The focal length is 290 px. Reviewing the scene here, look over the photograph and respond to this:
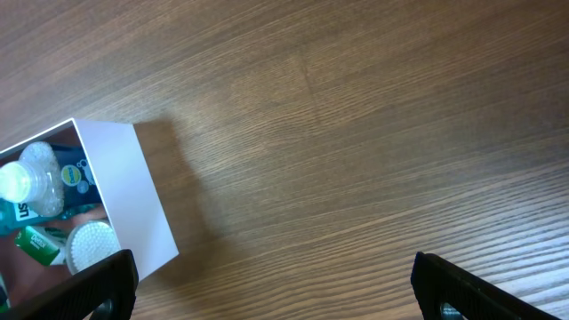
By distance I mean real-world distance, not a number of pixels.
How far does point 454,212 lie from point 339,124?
0.537 ft

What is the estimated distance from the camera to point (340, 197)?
0.346 m

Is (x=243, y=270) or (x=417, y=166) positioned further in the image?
(x=243, y=270)

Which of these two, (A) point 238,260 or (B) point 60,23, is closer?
(A) point 238,260

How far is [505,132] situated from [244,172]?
0.298 metres

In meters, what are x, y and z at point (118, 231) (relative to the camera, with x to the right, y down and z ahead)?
(-0.173, 0.077, 0.303)

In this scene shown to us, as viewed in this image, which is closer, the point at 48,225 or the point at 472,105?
the point at 472,105

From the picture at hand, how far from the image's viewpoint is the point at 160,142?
1.267ft

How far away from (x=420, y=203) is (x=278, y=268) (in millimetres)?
187

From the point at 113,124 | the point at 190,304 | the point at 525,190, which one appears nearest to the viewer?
the point at 525,190

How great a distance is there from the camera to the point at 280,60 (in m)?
0.352

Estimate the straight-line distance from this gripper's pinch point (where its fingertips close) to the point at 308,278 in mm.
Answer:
288

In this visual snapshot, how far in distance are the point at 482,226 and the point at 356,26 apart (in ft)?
0.878

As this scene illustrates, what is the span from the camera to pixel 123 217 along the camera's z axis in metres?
0.317

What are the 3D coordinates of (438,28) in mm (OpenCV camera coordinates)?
(174, -145, 318)

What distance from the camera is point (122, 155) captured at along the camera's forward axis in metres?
0.350

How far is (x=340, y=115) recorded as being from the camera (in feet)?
1.120

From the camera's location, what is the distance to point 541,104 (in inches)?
11.90

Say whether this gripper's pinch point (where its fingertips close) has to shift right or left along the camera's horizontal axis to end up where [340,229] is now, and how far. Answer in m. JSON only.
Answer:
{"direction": "right", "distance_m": 0.070}

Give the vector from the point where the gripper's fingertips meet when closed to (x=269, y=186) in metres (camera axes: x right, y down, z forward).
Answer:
(-0.015, -0.001, 0.266)

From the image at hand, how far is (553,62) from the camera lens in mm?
299

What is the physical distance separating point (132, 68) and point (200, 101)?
11.0cm

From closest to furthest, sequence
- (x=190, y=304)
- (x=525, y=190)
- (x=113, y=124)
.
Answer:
(x=525, y=190) < (x=113, y=124) < (x=190, y=304)

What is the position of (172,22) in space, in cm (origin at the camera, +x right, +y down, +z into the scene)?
(-14.3, -17.9, 37.6)

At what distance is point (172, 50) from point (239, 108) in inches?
4.76

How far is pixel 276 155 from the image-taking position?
358 millimetres

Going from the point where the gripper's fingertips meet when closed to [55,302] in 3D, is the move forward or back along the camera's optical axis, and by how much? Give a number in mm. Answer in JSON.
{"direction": "back", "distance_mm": 34}
